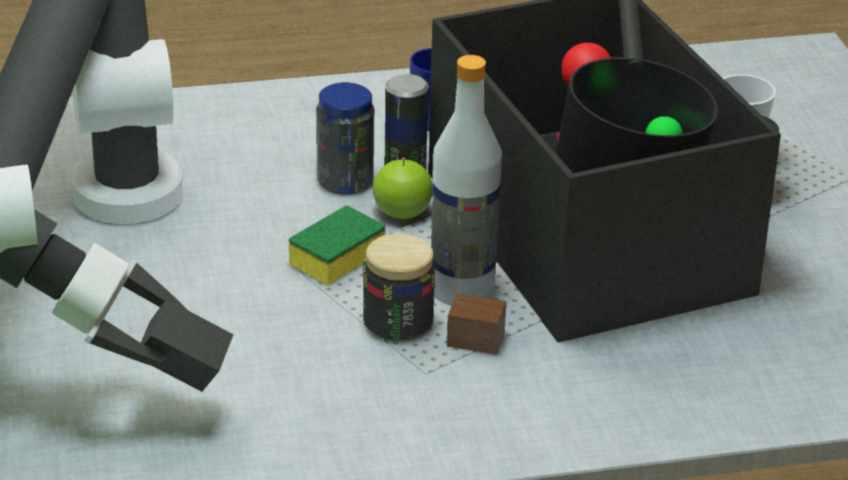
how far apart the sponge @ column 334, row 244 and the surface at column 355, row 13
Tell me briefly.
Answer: I'd say 2.41m.
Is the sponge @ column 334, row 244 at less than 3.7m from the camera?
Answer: Yep
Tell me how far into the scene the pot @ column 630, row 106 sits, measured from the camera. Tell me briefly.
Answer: The pot @ column 630, row 106 sits about 2.50m away.
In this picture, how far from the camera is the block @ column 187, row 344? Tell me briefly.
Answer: Approximately 2.20m.
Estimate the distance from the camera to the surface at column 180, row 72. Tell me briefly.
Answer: The camera is 4.60m from the surface at column 180, row 72.
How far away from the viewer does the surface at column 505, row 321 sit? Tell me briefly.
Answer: 2.40m.
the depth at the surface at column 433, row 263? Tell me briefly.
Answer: Close to 2.38m.
